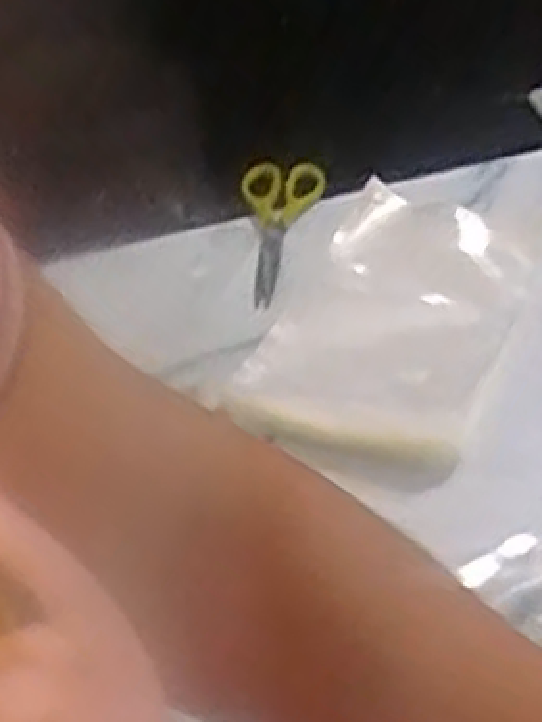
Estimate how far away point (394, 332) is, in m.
0.798
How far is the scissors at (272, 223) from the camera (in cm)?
91.3
